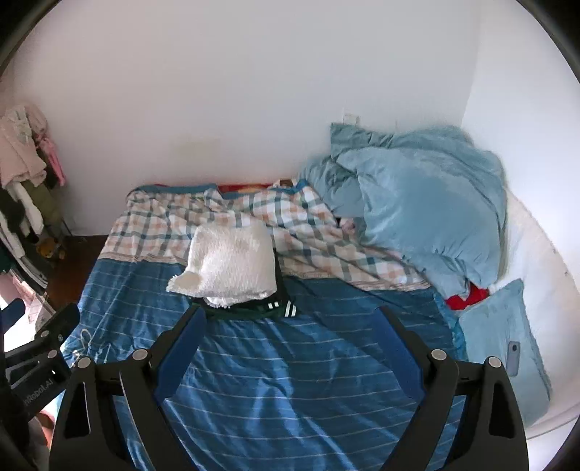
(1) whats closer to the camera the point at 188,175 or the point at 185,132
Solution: The closer one is the point at 185,132.
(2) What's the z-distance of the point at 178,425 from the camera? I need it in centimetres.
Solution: The camera is 38.6 centimetres from the point at 178,425.
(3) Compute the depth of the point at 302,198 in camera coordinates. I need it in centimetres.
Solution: I'd estimate 98.7 centimetres.
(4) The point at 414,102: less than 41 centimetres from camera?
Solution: No
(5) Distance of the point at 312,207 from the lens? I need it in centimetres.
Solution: Close to 94.4 centimetres.
